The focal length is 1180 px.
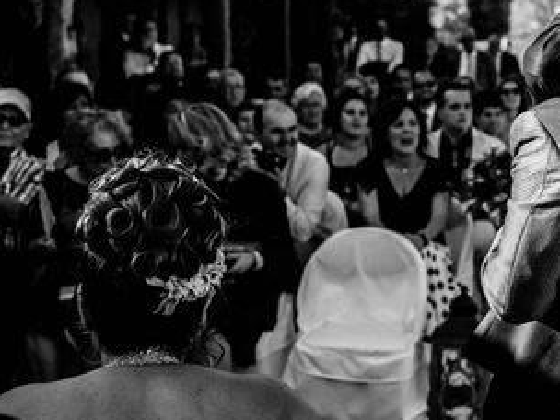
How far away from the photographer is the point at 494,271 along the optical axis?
2.20 m

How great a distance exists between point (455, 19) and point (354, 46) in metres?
9.61

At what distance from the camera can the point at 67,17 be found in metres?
14.3

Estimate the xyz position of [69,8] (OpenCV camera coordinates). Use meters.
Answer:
(-2.51, -2.42, 14.30)

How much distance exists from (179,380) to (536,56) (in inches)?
34.3

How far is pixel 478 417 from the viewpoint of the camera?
582 cm

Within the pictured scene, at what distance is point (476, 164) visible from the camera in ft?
22.5

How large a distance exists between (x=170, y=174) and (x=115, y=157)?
130 inches

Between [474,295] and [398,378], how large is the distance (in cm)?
80

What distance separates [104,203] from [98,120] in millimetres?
3423

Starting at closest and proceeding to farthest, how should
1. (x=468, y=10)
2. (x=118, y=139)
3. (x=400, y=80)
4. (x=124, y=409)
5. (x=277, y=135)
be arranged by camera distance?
(x=124, y=409)
(x=118, y=139)
(x=277, y=135)
(x=400, y=80)
(x=468, y=10)

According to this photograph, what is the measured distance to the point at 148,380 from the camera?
200 cm

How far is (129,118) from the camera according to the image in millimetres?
8930

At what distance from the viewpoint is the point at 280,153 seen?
6583mm

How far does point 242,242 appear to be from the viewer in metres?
5.34

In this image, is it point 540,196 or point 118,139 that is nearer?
point 540,196

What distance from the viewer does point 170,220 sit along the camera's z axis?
7.23 feet

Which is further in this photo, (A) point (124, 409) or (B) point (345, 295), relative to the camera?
(B) point (345, 295)

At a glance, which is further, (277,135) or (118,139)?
(277,135)

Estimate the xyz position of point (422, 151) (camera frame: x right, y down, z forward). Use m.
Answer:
(0.82, -0.34, 6.77)

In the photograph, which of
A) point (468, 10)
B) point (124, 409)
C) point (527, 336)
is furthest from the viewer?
point (468, 10)

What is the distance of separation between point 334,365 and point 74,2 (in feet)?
33.2

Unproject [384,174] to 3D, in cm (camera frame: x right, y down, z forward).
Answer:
(57, -20, 647)
